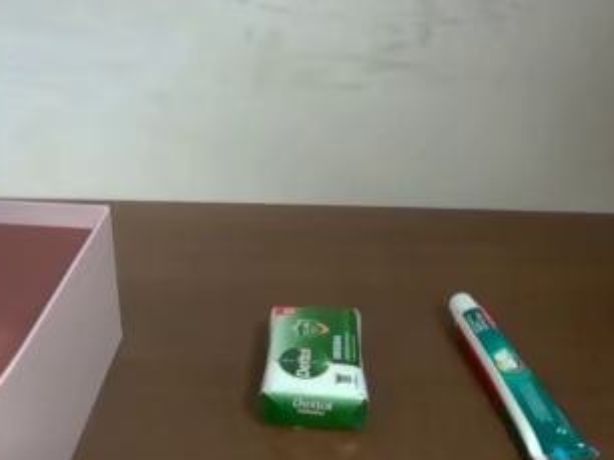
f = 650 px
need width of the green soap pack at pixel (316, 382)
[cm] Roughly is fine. Roughly 5 centimetres
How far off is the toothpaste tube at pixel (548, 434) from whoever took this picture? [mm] Roughly 339 millimetres
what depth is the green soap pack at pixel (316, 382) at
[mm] Roughly 348 millimetres
